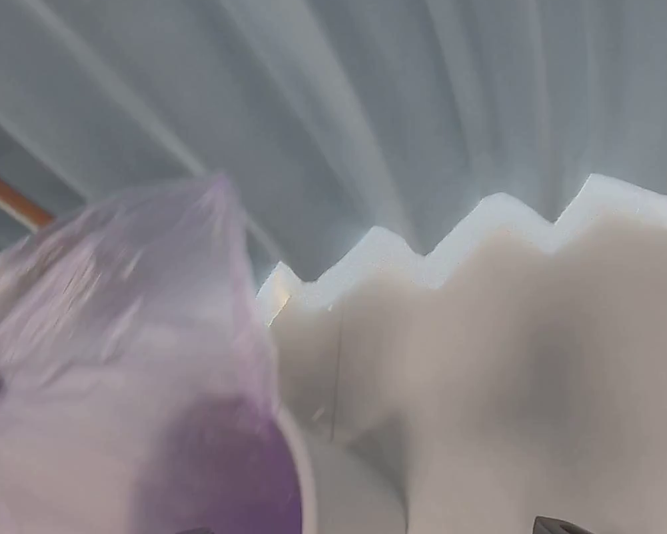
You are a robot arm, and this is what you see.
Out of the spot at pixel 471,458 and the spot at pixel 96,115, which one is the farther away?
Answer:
spot at pixel 96,115
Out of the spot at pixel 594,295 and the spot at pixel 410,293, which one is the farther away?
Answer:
spot at pixel 410,293
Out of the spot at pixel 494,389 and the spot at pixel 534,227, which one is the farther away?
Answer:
spot at pixel 534,227
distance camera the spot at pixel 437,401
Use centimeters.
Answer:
39.0
